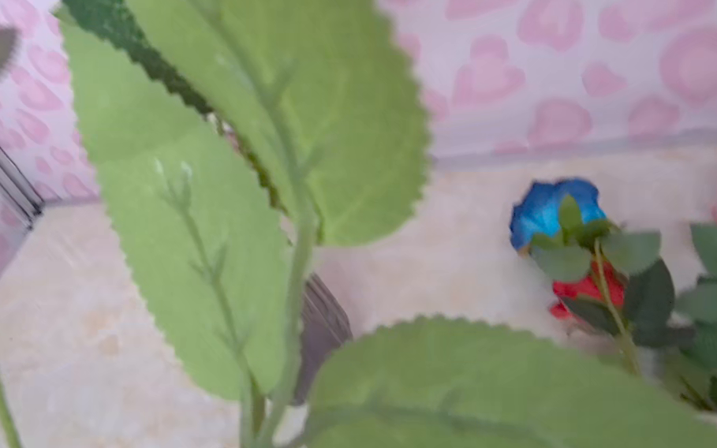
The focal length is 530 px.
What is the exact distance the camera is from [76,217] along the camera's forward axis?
73.1cm

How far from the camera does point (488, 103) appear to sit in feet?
1.912

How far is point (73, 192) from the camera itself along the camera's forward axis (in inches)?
31.19

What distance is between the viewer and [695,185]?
1.706ft

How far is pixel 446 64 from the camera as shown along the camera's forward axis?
555 millimetres

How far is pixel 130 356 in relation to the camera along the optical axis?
539mm

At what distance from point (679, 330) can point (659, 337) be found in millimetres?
18

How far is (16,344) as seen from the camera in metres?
0.590

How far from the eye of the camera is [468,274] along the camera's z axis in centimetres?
51.4

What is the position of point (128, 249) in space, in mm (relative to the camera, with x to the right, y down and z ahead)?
(-36, 4, 77)

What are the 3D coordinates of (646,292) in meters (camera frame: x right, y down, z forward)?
(0.192, 0.042, 0.427)

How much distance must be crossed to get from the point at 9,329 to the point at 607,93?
0.723 metres

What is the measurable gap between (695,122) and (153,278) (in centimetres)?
60.6

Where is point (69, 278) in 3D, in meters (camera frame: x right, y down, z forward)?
(-0.385, 0.070, 0.647)

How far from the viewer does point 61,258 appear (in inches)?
26.61

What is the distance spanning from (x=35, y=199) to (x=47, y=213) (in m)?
0.072
